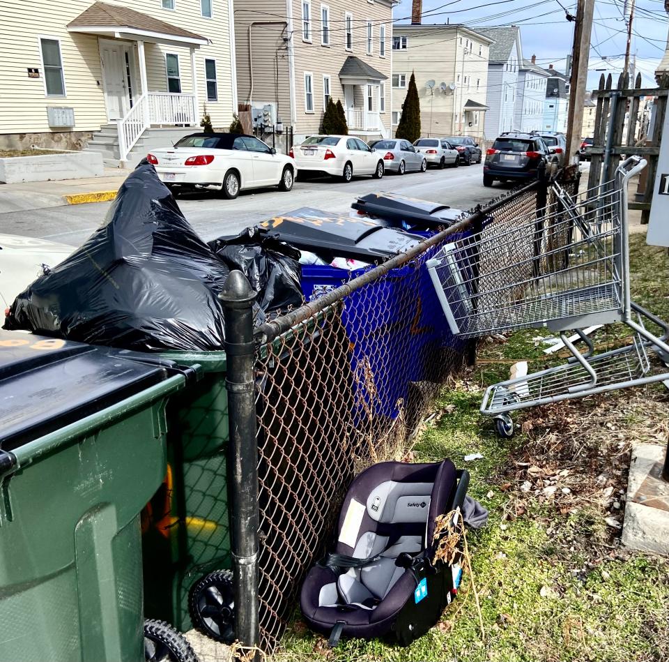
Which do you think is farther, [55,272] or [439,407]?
[439,407]

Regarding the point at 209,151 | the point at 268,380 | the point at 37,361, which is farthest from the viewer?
the point at 209,151

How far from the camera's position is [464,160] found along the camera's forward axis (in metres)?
34.0

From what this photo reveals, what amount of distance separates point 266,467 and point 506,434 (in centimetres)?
184

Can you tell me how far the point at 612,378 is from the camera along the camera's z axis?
3.65 metres

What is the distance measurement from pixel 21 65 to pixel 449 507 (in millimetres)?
19320

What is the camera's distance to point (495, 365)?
5078 millimetres

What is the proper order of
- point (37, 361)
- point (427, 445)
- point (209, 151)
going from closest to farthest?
point (37, 361) < point (427, 445) < point (209, 151)

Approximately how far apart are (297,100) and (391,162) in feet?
20.5

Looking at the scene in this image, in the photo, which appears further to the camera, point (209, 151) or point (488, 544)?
point (209, 151)

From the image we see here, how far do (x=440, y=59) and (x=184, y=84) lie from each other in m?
30.8

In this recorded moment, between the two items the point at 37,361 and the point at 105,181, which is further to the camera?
the point at 105,181

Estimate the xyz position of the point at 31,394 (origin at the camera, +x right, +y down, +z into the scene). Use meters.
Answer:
(-0.72, 0.15, 1.57)

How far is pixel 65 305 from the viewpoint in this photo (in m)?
2.28

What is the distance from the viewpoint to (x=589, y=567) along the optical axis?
2.66 metres

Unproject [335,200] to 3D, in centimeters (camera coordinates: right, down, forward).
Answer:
(3, -321, 1636)

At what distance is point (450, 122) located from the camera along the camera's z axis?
49.8m

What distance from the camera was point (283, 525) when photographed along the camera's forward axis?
2.55 metres

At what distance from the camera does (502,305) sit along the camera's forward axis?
11.9ft

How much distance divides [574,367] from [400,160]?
77.2ft

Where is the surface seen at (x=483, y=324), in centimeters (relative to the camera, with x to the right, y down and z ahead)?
(82, -4, 366)

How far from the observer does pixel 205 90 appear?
24375 mm

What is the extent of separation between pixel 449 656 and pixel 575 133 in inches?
391
